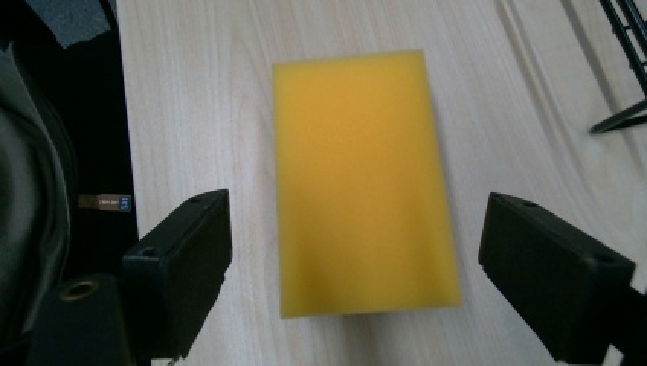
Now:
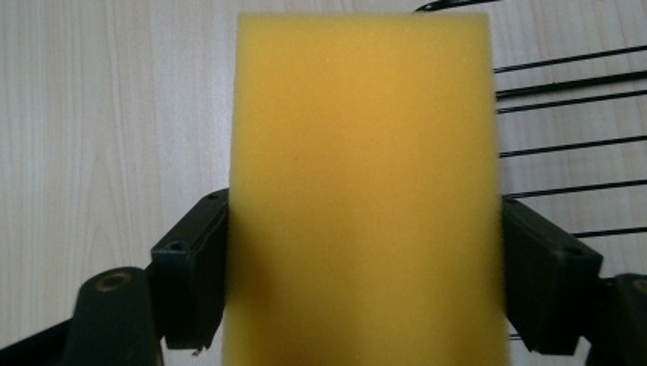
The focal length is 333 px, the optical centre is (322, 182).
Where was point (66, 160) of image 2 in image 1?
[202, 44]
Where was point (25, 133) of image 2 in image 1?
[155, 25]
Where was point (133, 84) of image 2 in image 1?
out of view
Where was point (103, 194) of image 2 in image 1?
[245, 68]
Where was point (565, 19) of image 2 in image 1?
out of view
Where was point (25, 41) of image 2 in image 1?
out of view
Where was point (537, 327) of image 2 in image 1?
on the gripper
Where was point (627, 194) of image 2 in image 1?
out of view
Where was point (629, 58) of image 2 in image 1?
out of view
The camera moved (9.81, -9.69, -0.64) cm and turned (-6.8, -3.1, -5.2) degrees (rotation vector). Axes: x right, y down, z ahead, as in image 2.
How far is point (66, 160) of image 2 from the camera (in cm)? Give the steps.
Match in image 1: (202, 44)
Lens distortion: small
Corrected for the turn = (202, 44) rotated by (6.8, 3.1, 5.2) degrees = (231, -12)
Shift in y = -12 - 160 = -172 px
Pixels from centre = -12 - 182 = -194 px
Depth = (focal length · move down - pixels from centre · move ahead) / shift = (333 · (-9.69) - (-194) · (-0.64)) / (-172) = (-3226.77 - 124.16) / (-172) = -3350.93 / (-172) = 19.5 cm
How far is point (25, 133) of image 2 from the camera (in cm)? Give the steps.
Match in image 1: (155, 25)
Lens distortion: small
Corrected for the turn = (155, 25) rotated by (6.8, 3.1, 5.2) degrees = (184, -36)
Shift in y = -36 - 133 = -169 px
Pixels from centre = -36 - 182 = -218 px
Depth = (focal length · move down - pixels from centre · move ahead) / shift = (333 · (-9.69) - (-218) · (-0.64)) / (-169) = (-3226.77 - 139.52) / (-169) = -3366.29 / (-169) = 19.9 cm
